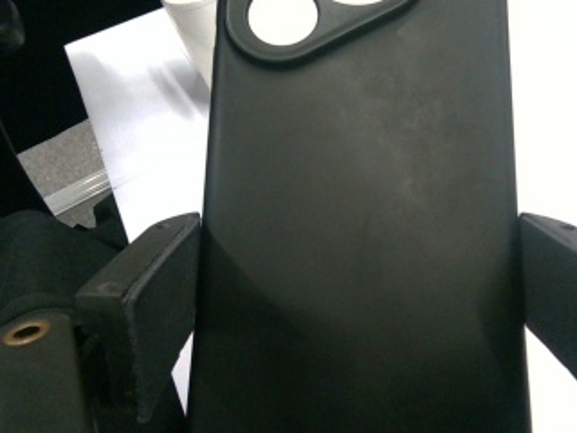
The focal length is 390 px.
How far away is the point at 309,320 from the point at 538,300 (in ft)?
0.159

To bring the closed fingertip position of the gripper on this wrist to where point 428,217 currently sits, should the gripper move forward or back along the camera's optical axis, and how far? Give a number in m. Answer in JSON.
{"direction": "back", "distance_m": 0.030}

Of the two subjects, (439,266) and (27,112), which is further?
(27,112)

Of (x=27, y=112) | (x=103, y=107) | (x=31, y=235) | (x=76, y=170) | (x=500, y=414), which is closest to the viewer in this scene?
(x=500, y=414)

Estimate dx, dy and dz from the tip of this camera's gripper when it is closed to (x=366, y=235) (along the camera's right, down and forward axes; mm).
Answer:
(-1, -2, -29)

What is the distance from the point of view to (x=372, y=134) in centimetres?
8.3

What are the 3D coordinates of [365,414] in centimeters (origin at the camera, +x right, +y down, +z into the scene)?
(1.6, 4.1, 7.9)

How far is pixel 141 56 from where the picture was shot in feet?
1.373

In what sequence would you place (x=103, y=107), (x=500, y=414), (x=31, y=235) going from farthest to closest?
(x=103, y=107) > (x=31, y=235) > (x=500, y=414)

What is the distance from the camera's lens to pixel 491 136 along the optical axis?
8.2cm

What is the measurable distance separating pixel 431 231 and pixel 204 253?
0.048m

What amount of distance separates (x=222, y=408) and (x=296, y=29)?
8.4cm

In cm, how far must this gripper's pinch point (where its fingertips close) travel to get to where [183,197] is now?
20.6

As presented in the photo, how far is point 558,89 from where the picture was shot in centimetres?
27.7

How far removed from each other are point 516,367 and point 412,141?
5.2cm

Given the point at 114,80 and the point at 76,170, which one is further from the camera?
the point at 76,170

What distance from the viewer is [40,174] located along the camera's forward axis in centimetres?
138.9

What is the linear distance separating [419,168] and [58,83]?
4.307 feet

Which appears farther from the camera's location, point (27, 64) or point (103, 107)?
point (27, 64)

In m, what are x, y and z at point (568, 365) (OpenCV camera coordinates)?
(0.055, 0.029, 0.072)

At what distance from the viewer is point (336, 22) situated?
0.282ft

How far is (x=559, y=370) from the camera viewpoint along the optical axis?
0.578 feet

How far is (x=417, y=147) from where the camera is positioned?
82 mm

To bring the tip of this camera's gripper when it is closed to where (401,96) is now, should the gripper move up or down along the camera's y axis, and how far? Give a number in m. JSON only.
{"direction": "up", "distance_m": 0.033}

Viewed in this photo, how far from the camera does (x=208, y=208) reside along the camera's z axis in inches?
3.37

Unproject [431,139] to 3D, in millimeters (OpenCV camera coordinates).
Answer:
(31, -17, 82)
